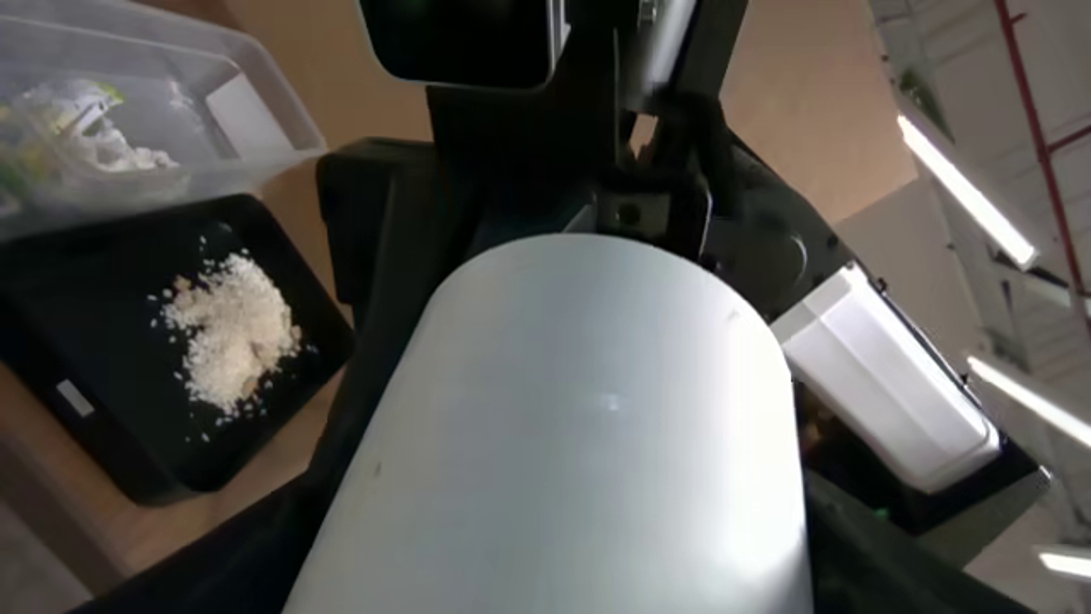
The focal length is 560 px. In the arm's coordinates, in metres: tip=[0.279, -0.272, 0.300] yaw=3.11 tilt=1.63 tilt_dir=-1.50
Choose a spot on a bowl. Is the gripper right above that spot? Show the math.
Bowl: at (580, 425)
Spot straight below the gripper: (544, 503)
Error right in the image ≈ -0.019 m (measured parallel to the ground, though from here the point appears right of the landing spot)
Error up in the image ≈ -0.018 m (measured parallel to the ground, though from here the point appears above the landing spot)
Image right, in the arm's axes = (cos(yaw), sin(yaw)) = (cos(3.11), sin(3.11)) = (-1.000, 0.032)
Image up, in the arm's axes = (-sin(yaw), cos(yaw)) = (-0.032, -1.000)
Move = error right · image right + error up · image up = -0.019 · (-1.000, 0.032) + (-0.018) · (-0.032, -1.000) = (0.020, 0.017) m
New position = tip + move = (0.279, -0.272) + (0.020, 0.017) = (0.299, -0.255) m
Distance to move = √(0.020² + 0.017²) = 0.026 m
Lined up (within 0.02 m)? 0.026 ≥ 0.02, so no
